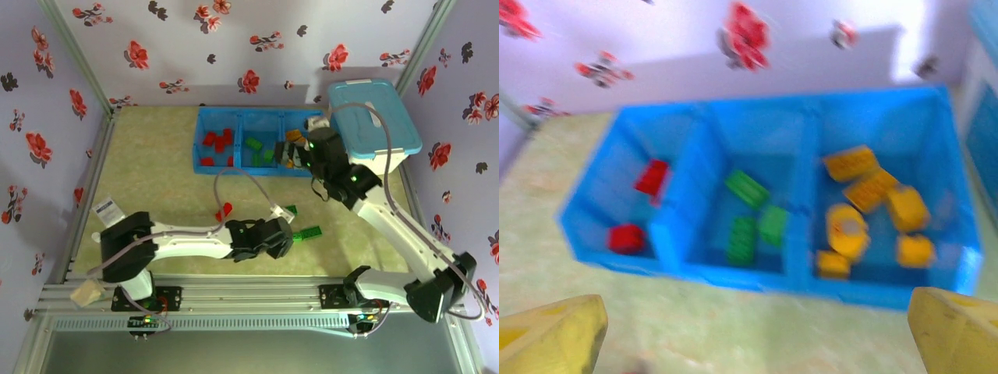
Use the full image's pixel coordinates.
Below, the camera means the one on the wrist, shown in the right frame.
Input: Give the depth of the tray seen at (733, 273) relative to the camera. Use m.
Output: Roughly 0.35 meters.
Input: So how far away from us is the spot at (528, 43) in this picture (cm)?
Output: 58 centimeters from the camera.
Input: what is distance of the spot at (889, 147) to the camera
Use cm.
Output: 43 centimeters.
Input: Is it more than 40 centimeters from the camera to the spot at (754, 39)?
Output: yes
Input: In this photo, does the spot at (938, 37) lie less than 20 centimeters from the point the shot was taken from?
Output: no
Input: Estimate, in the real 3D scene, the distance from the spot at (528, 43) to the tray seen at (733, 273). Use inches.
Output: Estimated: 24 inches.
